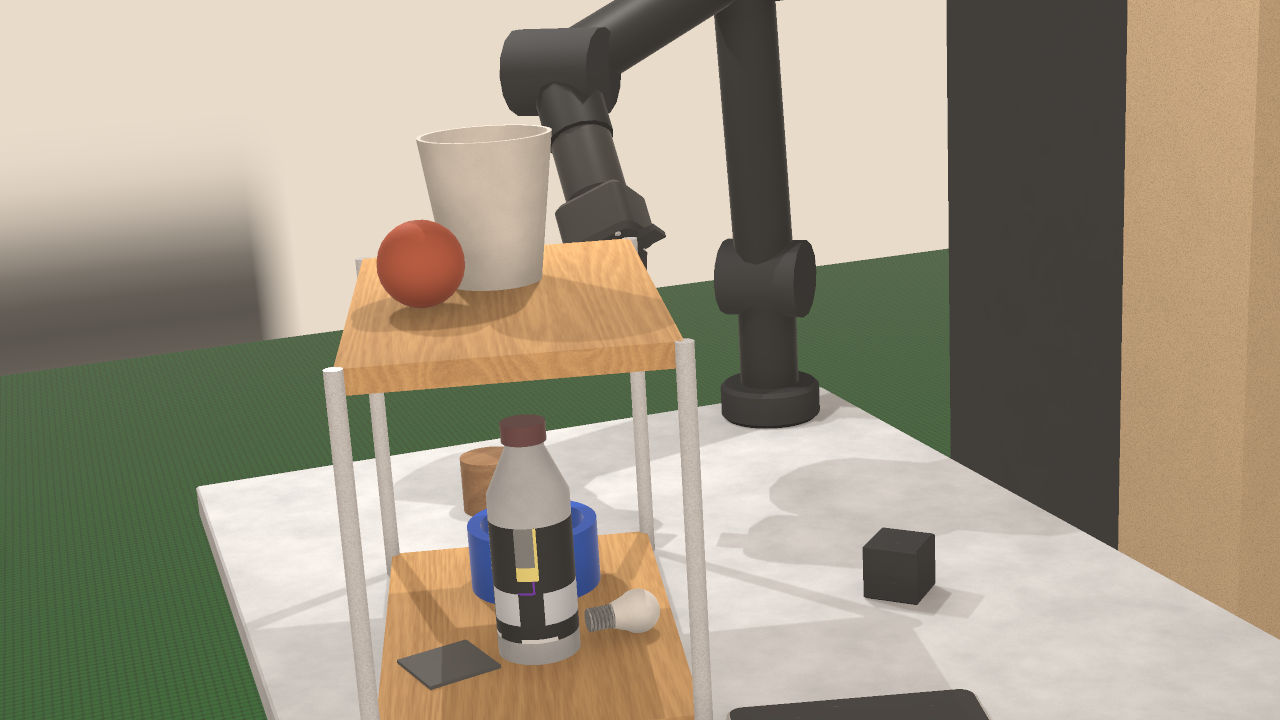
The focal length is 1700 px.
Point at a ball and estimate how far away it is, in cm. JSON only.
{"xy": [420, 263], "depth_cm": 106.8}
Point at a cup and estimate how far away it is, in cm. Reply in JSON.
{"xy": [491, 199], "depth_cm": 111.5}
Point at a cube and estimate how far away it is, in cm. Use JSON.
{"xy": [899, 565], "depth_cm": 121.8}
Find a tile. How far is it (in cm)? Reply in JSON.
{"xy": [448, 664], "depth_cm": 112.5}
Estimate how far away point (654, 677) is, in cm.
109.5
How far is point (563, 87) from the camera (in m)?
1.41
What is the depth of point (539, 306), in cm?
108.6
